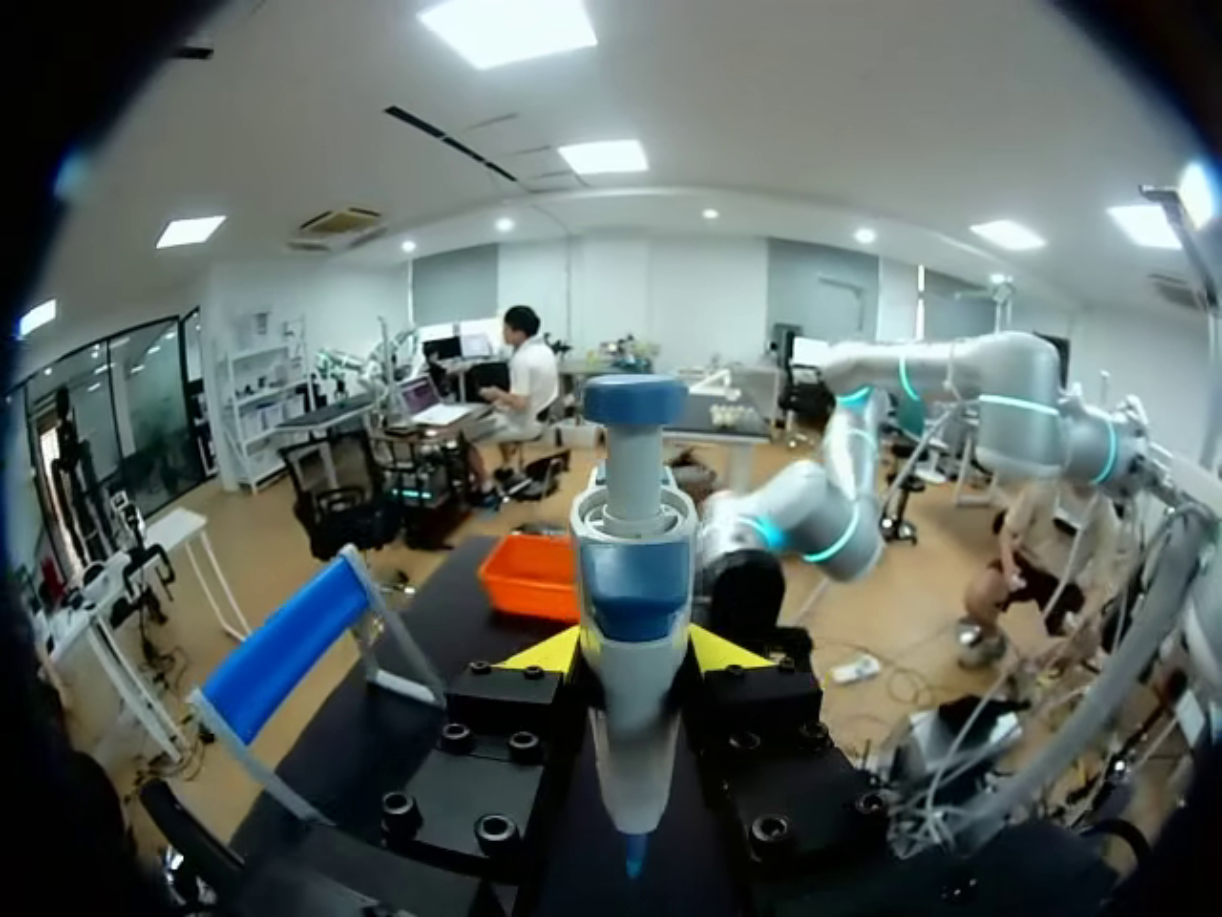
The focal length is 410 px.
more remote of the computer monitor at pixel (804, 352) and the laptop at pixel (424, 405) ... computer monitor
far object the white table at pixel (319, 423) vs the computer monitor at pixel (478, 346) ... computer monitor
